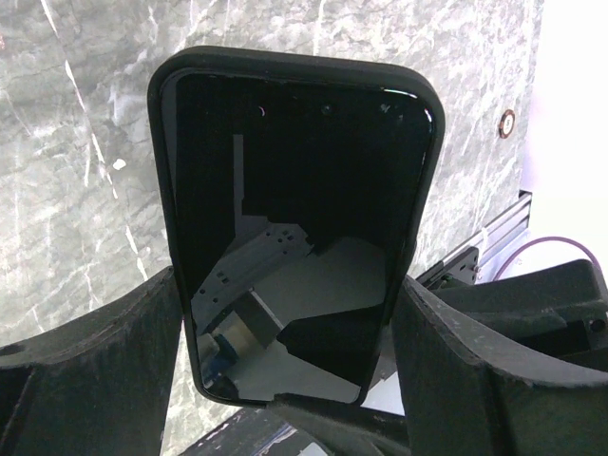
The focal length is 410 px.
1. What distance separates the surface at (x=382, y=294) from the surface at (x=295, y=76)? Report lengths in millimeters. Tell me briefly.
76 mm
2. What distance separates the phone @ (x=288, y=190) from the surface at (x=467, y=24)? Report lengths in millimeters. Tell me briefly.
433 mm
3. What distance separates the surface at (x=582, y=133) from the surface at (x=489, y=306)? Report lengths in millimeters. Tell me briefly.
575 mm
4. What distance separates the surface at (x=236, y=83) from the surface at (x=204, y=144)? Report lengths in millimeters. Tell me briefly.
19 mm
